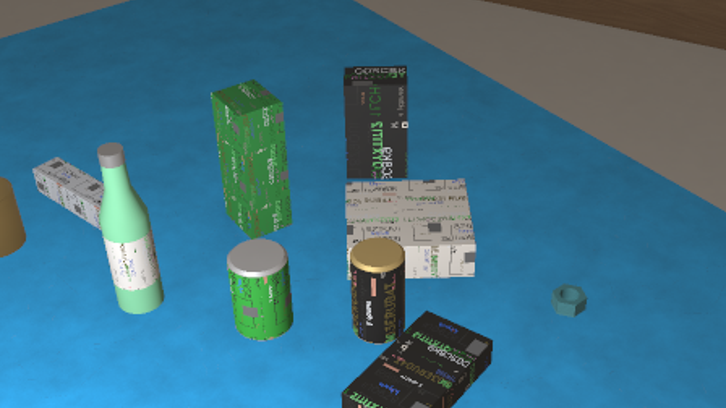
Which is at less depth: the bottle @ <128, 237> or the spot at pixel <180, 23>?
Options: the spot at pixel <180, 23> | the bottle @ <128, 237>
the bottle @ <128, 237>

Pick the nearer of the spot at pixel <337, 175> and the spot at pixel <13, 389>.
Options: the spot at pixel <13, 389> | the spot at pixel <337, 175>
the spot at pixel <13, 389>

Estimate how far from the lens the spot at pixel <386, 233> is.
Options: 4.5 ft | 6.9 ft
4.5 ft

How far off is the spot at pixel <136, 222> from whoever took this picture?
Options: 2.6 ft | 4.1 ft | 1.7 ft
4.1 ft

how far away is the can @ <260, 289> from the camera in this shot
Options: 1.2 ft | 0.6 ft | 2.2 ft | 4.0 ft
4.0 ft

So how far away from us is the spot at pixel <111, 318> in this picture?
Options: 6.1 ft | 4.3 ft
4.3 ft

How far back from the lens is the spot at pixel <687, 230>?
Options: 4.7 ft | 7.2 ft
4.7 ft

